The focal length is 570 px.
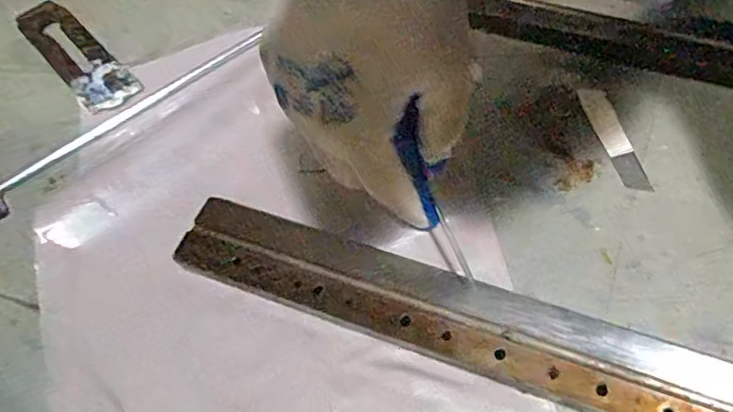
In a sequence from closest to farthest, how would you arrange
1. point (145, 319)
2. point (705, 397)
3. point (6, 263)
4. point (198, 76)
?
point (705, 397), point (145, 319), point (6, 263), point (198, 76)

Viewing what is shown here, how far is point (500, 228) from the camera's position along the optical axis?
389 millimetres

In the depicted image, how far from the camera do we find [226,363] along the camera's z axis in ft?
1.27

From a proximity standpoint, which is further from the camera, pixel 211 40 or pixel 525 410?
pixel 211 40

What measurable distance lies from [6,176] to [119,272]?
0.14m

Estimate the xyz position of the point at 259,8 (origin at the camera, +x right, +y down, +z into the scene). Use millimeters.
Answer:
(-94, -180, 531)

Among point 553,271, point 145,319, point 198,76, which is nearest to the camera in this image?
point 553,271

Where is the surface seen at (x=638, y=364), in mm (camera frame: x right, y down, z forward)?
(159, 92, 315)

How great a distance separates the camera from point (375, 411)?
346 millimetres

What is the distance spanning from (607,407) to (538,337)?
53 mm

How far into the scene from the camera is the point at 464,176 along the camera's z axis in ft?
1.33

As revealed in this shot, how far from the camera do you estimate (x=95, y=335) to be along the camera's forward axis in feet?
1.32

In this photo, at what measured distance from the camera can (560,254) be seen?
0.38 meters

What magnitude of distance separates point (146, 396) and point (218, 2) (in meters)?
0.35

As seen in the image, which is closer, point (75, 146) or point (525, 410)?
point (525, 410)

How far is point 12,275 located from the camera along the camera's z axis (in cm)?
44.3

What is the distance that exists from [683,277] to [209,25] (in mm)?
447

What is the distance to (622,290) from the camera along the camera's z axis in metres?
0.35

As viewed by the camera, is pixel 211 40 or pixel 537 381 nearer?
pixel 537 381

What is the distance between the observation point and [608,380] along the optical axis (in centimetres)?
31.3

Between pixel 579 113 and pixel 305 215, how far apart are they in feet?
0.72

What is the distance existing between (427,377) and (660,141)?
24.2 cm

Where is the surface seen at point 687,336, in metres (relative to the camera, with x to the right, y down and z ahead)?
(0.199, 0.081, 0.330)
